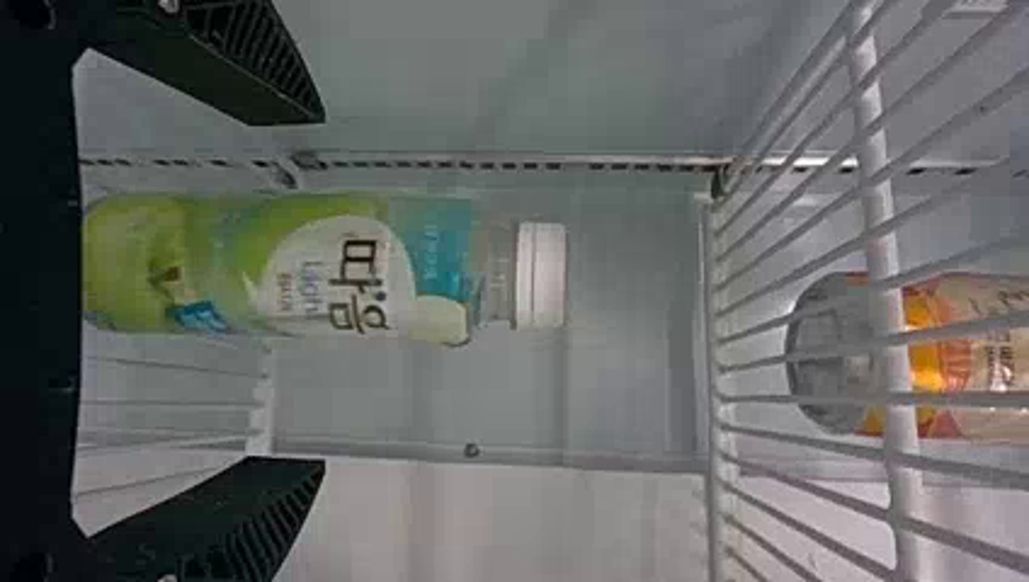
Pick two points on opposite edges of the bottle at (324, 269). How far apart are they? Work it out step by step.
Real size ≈ 5.0 cm
Endpoints: (322, 335), (328, 194)
Size in the image = √((328 - 322)² + (335 - 194)²) = 141 px
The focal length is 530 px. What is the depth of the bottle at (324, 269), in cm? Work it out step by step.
Depth = focal length × real size / size in the image = 530 × 5.0 / 141 = 18.8 cm
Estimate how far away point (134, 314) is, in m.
0.187
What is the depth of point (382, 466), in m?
0.329
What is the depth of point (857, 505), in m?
0.167
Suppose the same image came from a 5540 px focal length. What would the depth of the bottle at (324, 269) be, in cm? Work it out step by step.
Depth = focal length × real size / size in the image = 5540 × 5.0 / 141 = 196.5 cm
